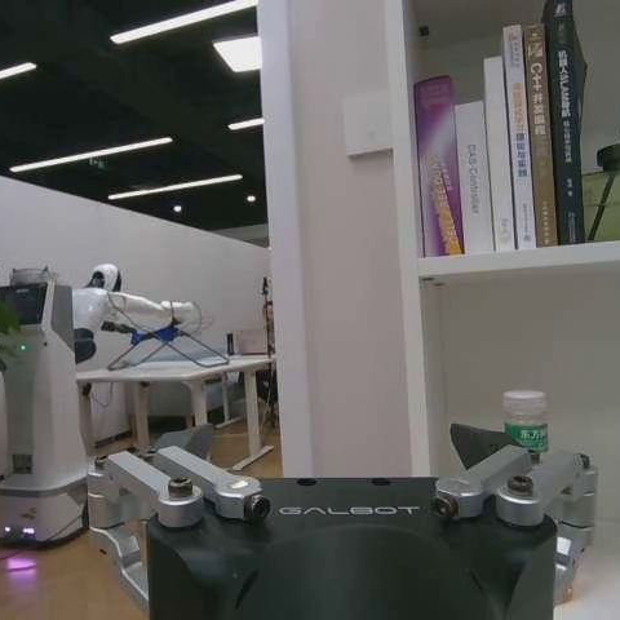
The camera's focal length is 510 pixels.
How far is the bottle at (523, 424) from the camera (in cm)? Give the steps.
True span: about 3.9 cm
Opposite edges: (506, 425), (547, 424)
Span in pixels = sqrt((547 - 506)^2 + (425 - 424)^2) = 41 px
Distance = focal length * true span / span in pixels = 510 * 3.9 / 41 = 48.5 cm
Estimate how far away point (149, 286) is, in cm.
483.0
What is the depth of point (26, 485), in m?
2.359
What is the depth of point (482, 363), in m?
0.713
